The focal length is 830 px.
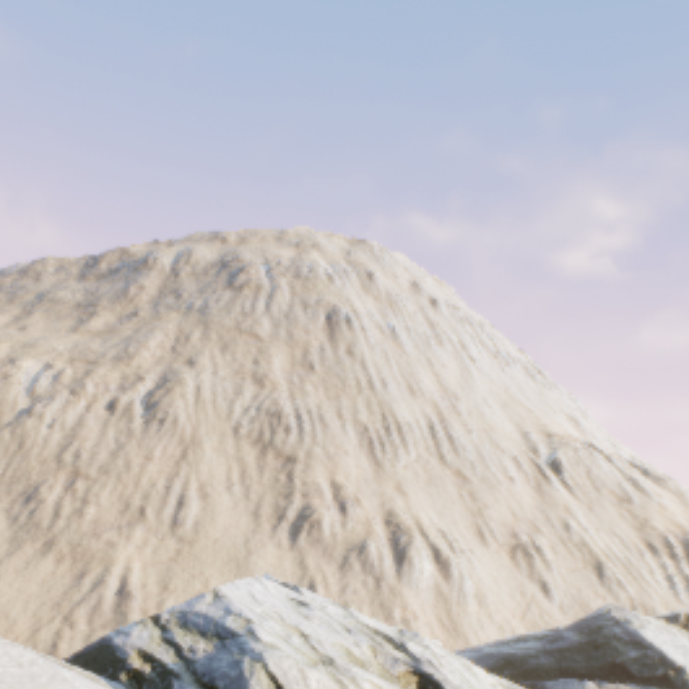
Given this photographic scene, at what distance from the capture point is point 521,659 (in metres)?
26.9

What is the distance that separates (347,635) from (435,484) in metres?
39.9

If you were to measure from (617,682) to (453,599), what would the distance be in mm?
18794

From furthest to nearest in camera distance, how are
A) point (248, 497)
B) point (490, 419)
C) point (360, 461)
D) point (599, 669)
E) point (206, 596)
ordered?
point (490, 419) > point (360, 461) > point (248, 497) > point (599, 669) > point (206, 596)

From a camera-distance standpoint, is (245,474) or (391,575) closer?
(391,575)

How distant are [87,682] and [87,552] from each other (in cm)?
3167

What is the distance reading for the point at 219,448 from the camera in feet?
175

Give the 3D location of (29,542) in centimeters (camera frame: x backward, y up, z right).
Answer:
(-4207, -1058, -1684)

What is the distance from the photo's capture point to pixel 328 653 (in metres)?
14.1

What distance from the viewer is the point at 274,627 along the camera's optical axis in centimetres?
1432

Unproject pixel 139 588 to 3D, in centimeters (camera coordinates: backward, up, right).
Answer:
(-3925, -1222, -1024)

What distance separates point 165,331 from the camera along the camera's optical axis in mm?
69231

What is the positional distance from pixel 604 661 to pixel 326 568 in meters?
20.3

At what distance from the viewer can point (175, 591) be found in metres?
39.6

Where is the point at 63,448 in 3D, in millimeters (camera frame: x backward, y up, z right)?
(-50830, -6678, -17691)

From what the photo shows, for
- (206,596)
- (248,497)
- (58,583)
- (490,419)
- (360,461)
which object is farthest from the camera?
(490,419)

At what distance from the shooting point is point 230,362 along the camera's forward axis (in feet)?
211

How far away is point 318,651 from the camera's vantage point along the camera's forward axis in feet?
46.6

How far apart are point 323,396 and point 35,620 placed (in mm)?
30222

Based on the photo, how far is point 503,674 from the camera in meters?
27.0

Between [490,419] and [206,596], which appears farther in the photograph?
[490,419]

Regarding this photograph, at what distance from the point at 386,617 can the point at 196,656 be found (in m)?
29.0

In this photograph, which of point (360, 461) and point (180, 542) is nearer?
point (180, 542)
